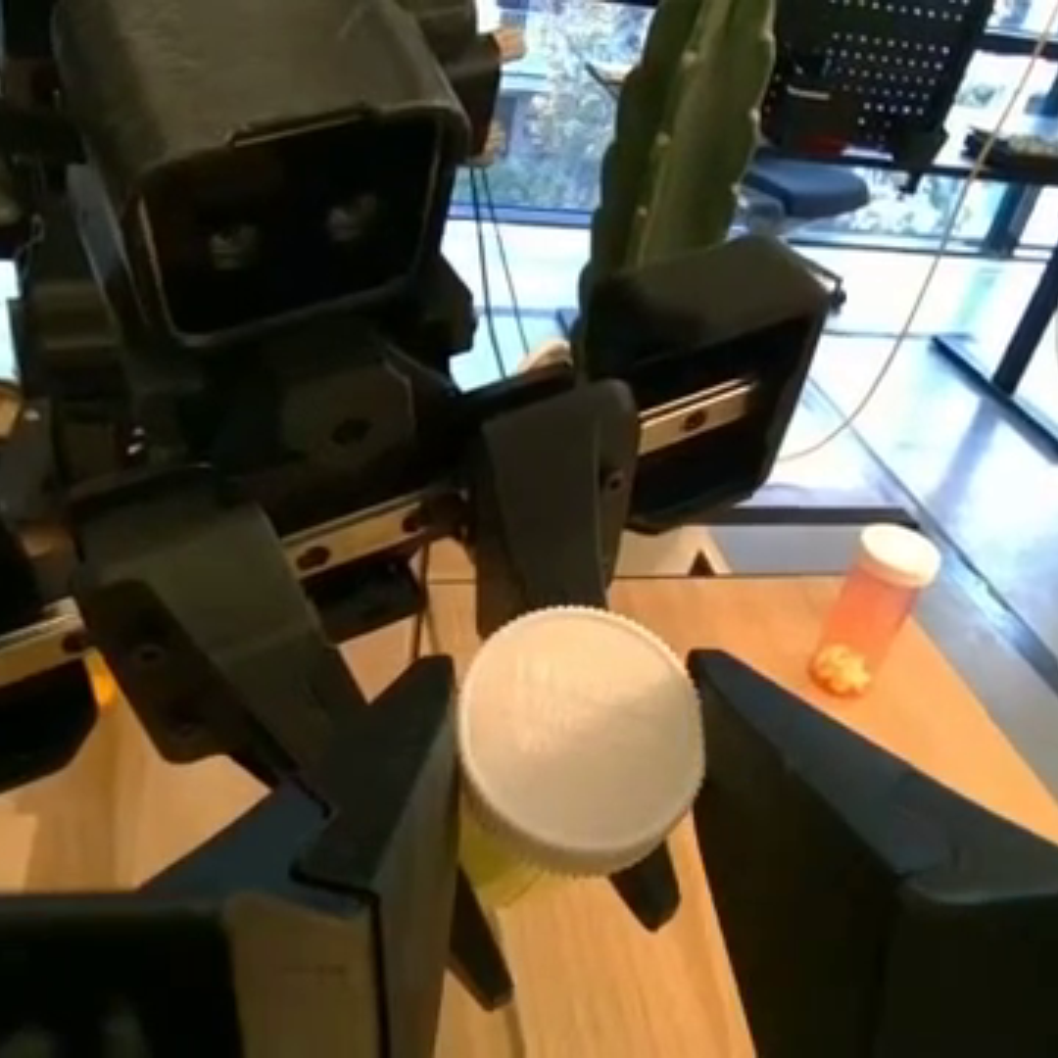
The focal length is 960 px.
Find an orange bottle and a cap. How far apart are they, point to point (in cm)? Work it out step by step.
Orange bottle: at (897, 556), depth ≈ 31.4 cm
Cap: at (577, 700), depth ≈ 9.5 cm
Offset across the image ≈ 12.7 cm
Depth offset = 31.4 - 9.5 = 21.9 cm
Straight-line distance = sqrt(offset across the image^2 + depth offset^2) = sqrt(12.7^2 + 21.9^2) = 25.3 cm
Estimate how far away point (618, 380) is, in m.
0.181
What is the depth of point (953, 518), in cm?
245.2
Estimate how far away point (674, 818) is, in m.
0.091
